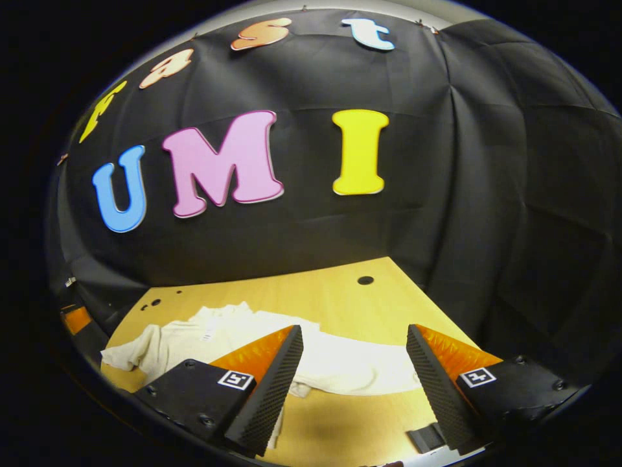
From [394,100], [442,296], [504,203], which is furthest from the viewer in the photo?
[442,296]

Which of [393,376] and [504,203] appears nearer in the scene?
[393,376]

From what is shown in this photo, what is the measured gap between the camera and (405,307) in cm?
47.4

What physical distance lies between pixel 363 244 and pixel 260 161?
0.491m

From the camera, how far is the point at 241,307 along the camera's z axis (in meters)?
0.579

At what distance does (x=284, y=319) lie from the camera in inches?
19.56

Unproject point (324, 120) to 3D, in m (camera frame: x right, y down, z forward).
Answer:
(0.026, -0.405, 0.575)

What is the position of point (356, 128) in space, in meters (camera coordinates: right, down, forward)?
(0.131, -0.395, 0.593)

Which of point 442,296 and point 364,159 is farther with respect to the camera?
point 442,296

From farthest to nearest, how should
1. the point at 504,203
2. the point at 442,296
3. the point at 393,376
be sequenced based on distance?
the point at 442,296, the point at 504,203, the point at 393,376

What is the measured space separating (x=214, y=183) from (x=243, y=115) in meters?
0.257

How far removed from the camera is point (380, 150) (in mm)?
632

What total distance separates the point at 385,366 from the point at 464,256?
0.608 metres

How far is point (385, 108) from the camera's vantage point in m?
0.574

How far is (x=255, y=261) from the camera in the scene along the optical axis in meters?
0.723

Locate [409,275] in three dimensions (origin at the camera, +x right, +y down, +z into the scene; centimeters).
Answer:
(42.5, 21.0, 82.1)

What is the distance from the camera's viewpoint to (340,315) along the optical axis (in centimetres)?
49.5

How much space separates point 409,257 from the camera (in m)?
0.795

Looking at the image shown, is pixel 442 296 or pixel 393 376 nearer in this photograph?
pixel 393 376

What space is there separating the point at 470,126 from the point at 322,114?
0.583 meters

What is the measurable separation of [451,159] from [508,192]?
29.0 centimetres

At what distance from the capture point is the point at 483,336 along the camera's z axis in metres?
0.532

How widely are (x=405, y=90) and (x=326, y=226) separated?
0.671 metres
